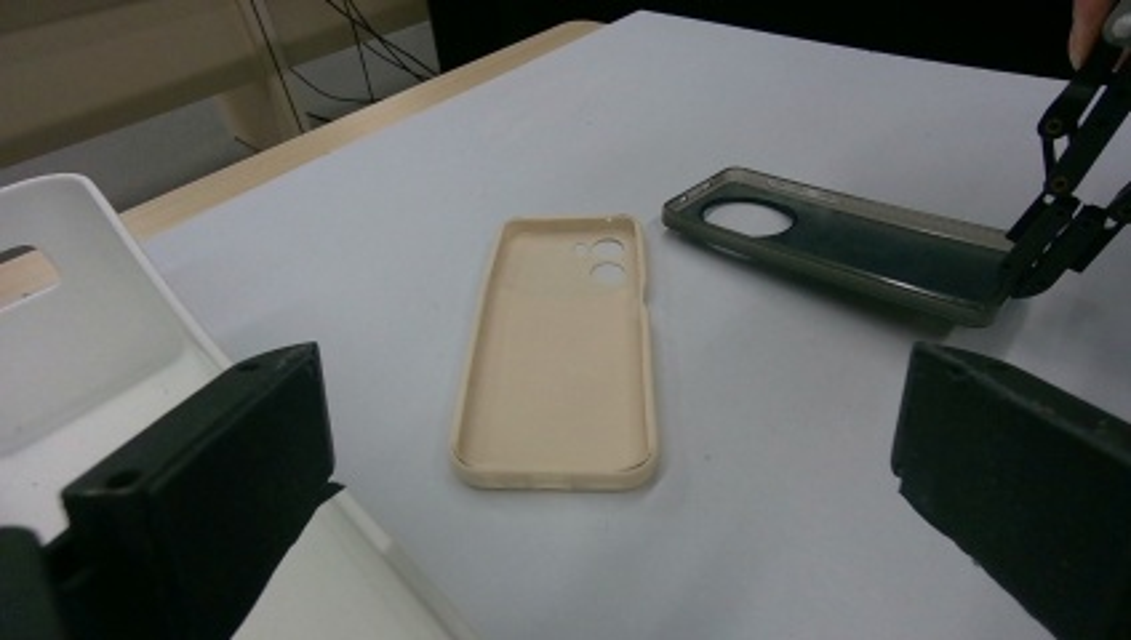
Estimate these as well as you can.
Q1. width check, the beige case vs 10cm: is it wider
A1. No

